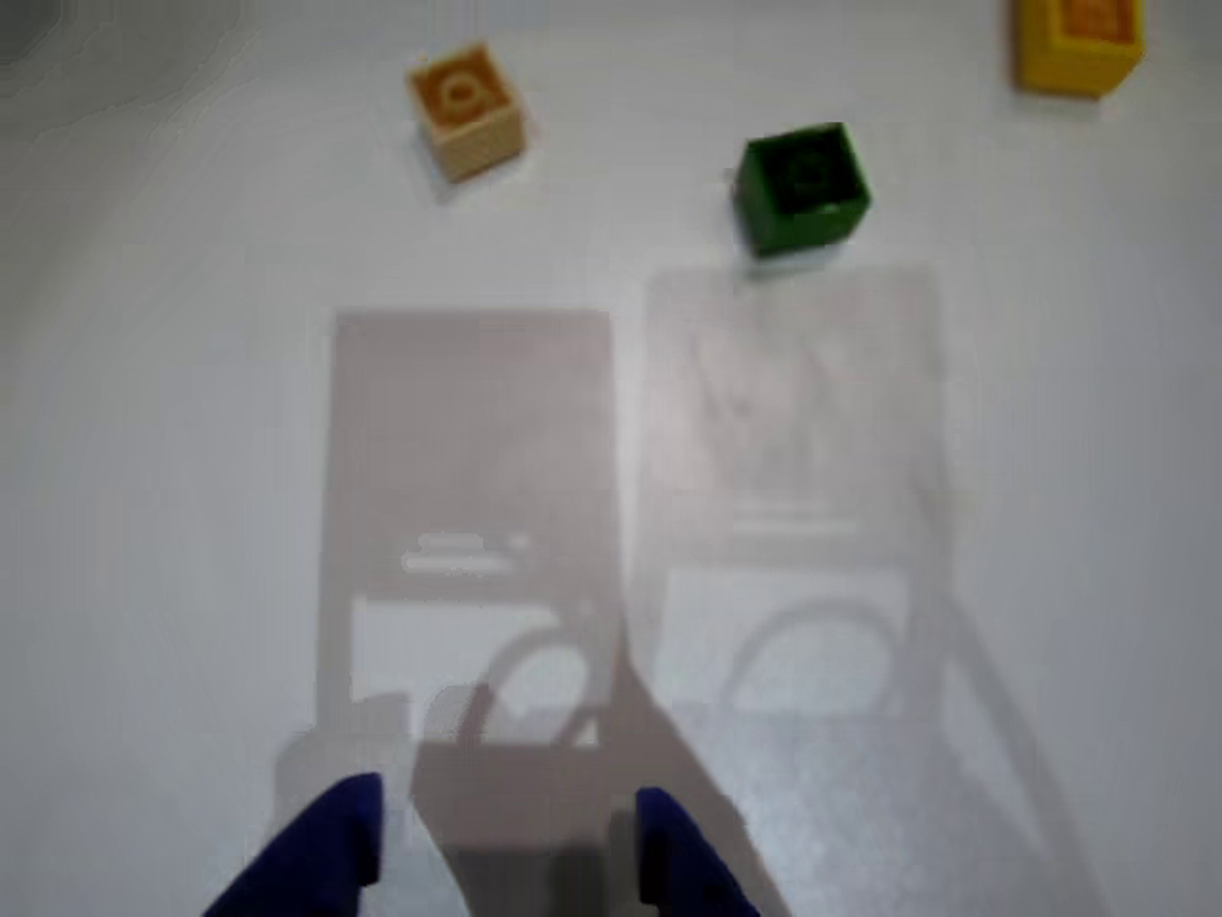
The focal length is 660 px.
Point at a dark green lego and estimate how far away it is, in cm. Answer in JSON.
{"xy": [799, 186], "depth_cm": 12.0}
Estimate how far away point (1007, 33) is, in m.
0.132
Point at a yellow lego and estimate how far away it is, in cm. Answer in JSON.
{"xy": [1079, 46], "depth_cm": 11.9}
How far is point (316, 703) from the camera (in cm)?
12.0
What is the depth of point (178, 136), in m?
0.139
